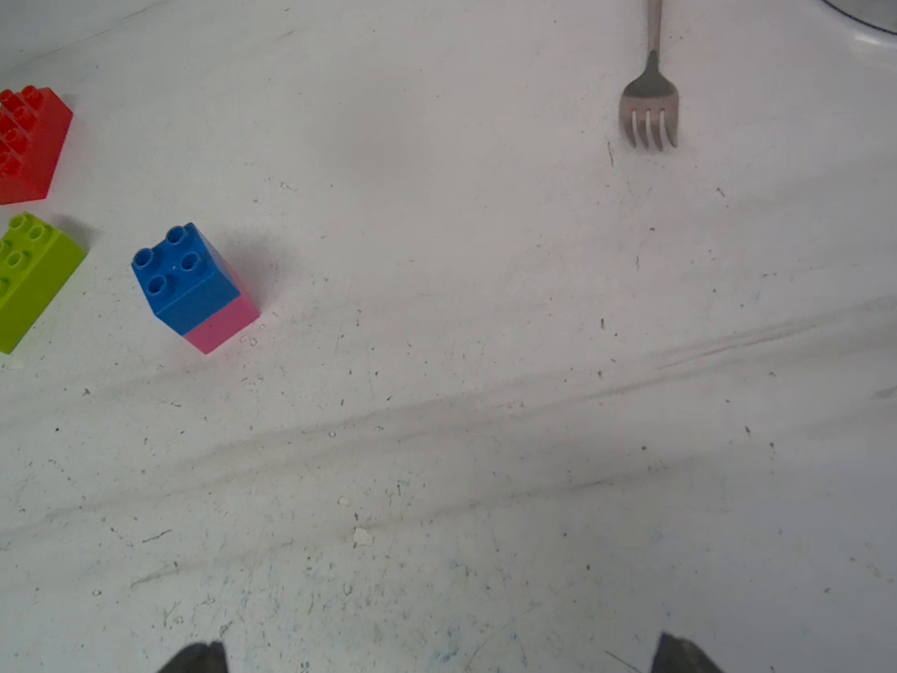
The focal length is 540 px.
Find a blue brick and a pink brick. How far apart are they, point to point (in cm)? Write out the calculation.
Blue brick: at (180, 271), depth ≈ 23.1 cm
Pink brick: at (240, 311), depth ≈ 25.2 cm
Gap in the image plane ≈ 2.3 cm
Depth gap = 25.2 − 23.1 = 2.1 cm
Distance = √(gap in the image plane² + depth gap²) = √(2.3² + 2.1²) = 3.1 cm
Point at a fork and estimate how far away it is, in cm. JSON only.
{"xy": [649, 101], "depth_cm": 26.5}
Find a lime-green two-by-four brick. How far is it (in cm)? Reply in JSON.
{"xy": [10, 288], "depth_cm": 27.1}
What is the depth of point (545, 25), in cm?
30.2
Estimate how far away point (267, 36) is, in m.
0.340
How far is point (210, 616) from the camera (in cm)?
21.3
